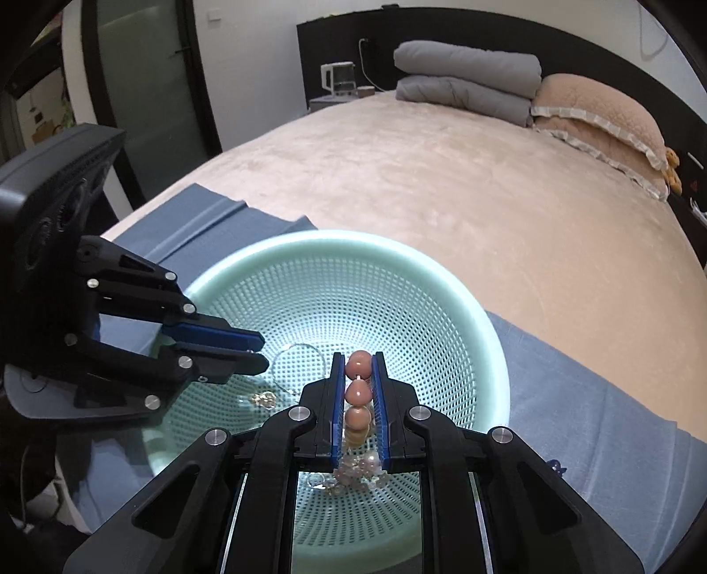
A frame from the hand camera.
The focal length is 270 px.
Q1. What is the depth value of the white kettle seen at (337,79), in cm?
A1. 121.7

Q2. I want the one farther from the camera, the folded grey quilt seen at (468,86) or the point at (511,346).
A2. folded grey quilt seen at (468,86)

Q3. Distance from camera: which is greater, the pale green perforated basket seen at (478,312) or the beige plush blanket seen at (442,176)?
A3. beige plush blanket

